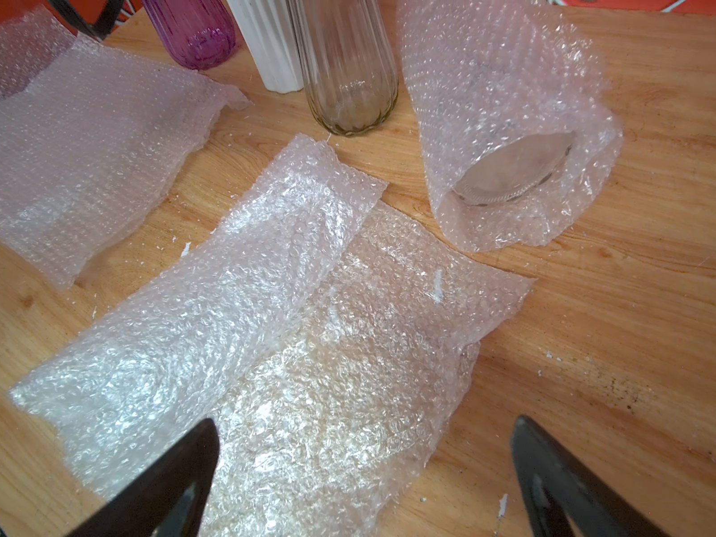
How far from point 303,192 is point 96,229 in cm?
24.2

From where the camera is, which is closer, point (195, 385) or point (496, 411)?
point (496, 411)

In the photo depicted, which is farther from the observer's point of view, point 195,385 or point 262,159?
point 262,159

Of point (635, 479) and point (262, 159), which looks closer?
point (635, 479)

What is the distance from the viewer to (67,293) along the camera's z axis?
318 mm

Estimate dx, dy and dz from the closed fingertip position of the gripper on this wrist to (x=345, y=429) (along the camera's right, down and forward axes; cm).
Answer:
(-1.2, 5.8, 12.2)

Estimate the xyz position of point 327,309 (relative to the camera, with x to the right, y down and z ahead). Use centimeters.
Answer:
(-2.5, 3.3, 25.9)

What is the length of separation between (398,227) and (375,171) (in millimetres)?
74

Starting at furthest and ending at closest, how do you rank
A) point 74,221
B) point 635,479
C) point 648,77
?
point 74,221 → point 648,77 → point 635,479

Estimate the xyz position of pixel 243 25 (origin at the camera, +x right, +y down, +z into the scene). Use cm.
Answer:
(-13.3, -26.4, 34.8)

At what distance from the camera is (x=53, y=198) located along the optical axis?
1.208 feet

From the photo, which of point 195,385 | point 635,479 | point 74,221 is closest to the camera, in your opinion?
point 635,479

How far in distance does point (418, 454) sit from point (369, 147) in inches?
10.99

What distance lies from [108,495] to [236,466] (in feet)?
0.324

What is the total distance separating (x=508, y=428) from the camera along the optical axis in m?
0.200

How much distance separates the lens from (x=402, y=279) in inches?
10.17

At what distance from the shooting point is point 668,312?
0.694 feet

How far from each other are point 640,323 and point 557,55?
187mm

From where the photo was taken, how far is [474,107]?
0.205m

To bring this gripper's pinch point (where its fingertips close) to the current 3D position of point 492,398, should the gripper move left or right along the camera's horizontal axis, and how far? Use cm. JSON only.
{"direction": "right", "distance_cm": 9.1}

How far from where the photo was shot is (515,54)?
0.206 metres

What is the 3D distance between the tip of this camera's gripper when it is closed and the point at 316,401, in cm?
14.4

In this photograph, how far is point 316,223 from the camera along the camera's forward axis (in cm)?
29.7

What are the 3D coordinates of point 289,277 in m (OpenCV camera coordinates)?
(-0.062, 0.007, 0.277)

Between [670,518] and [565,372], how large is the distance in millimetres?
82

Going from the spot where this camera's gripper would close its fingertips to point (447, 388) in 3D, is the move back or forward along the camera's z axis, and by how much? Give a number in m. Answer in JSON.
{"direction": "forward", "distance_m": 0.118}

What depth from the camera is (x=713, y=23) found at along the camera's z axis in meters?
0.325
